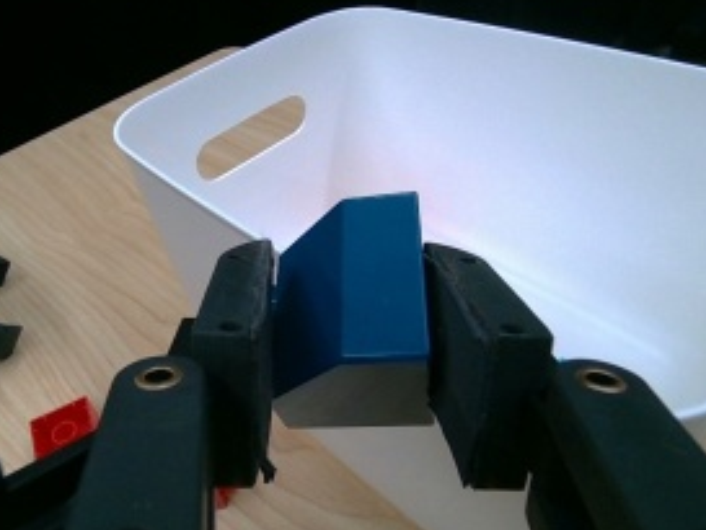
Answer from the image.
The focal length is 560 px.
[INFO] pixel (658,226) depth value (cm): 28
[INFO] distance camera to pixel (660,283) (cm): 29
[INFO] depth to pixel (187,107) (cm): 28
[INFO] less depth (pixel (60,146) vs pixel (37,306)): pixel (37,306)
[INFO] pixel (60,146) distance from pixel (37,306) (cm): 24
